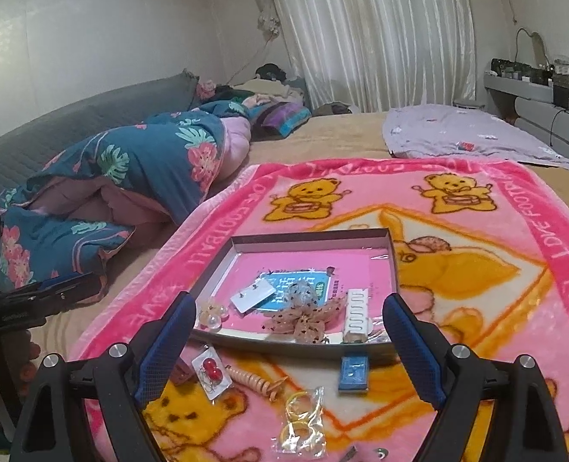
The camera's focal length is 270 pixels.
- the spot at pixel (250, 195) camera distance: 74.5 cm.
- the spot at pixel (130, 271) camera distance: 57.8 cm.
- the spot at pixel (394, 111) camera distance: 142.9 cm.
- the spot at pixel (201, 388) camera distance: 27.5 cm.
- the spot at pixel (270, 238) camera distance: 49.6 cm.
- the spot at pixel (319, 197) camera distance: 65.8 cm.
